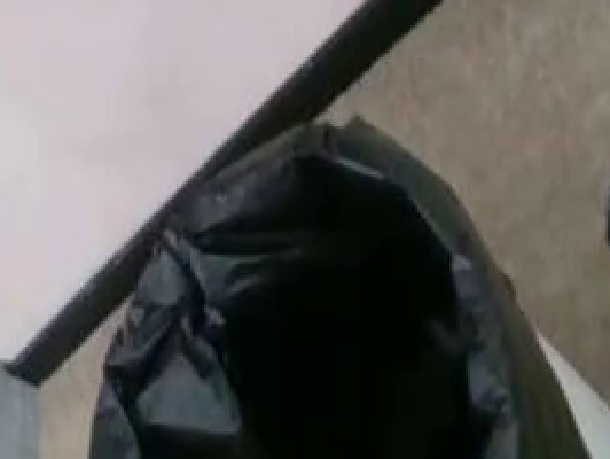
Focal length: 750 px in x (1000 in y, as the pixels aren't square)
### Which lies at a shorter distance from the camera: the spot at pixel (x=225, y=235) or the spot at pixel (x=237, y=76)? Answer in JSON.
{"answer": "spot at pixel (x=225, y=235)"}

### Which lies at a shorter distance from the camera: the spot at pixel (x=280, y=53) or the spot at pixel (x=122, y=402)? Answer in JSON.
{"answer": "spot at pixel (x=122, y=402)"}

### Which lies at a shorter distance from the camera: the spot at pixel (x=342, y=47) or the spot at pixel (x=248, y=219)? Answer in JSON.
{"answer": "spot at pixel (x=248, y=219)"}

